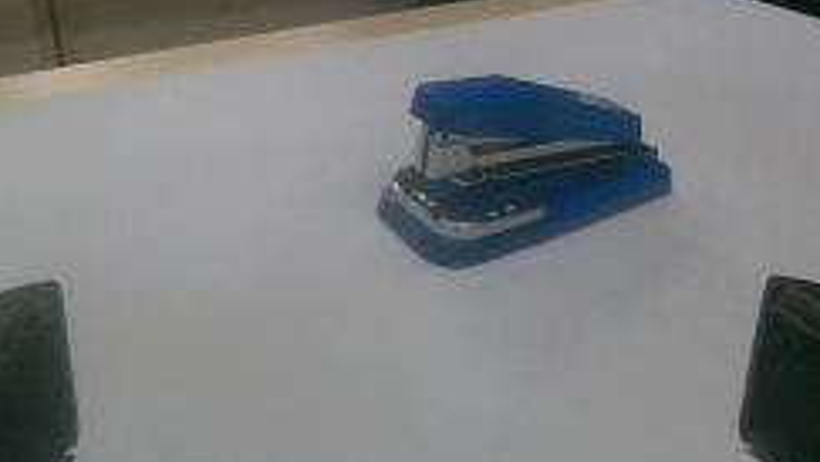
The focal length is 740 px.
Input: Roughly how long would you say the blue stapler @ (534,163) is? (Unit: millimetres) A rough figure will do.
Output: 110 mm.
Input: what is distance of the blue lid @ (470,106) to the camera
(Unit: millimetres) A rough figure will do.
Output: 269 mm.
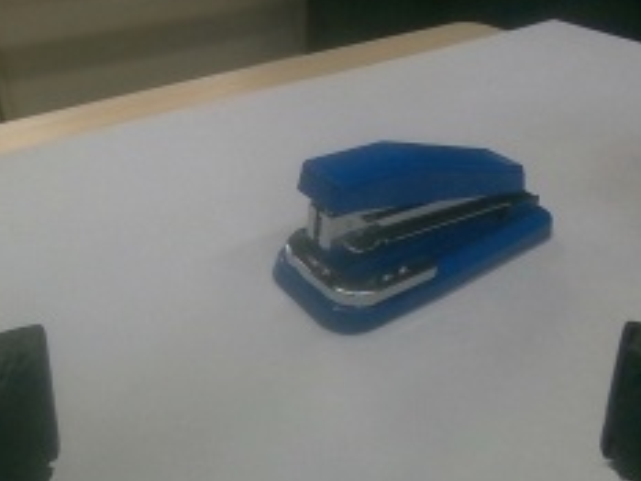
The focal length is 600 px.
Input: what is distance of the blue stapler @ (422,213) to the camera
(Unit: millimetres) A rough figure will do.
Output: 253 mm.
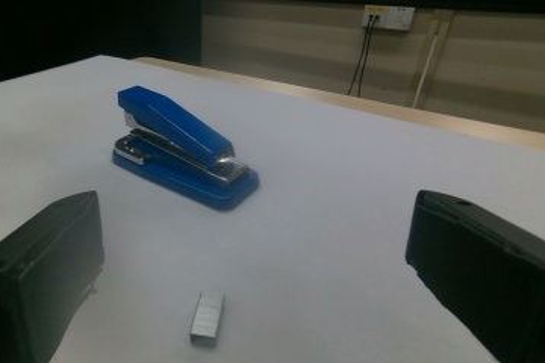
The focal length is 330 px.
Input: what is distance of the blue stapler @ (173,150) to the camera
(Unit: millimetres) A rough figure will do.
Output: 265 mm.
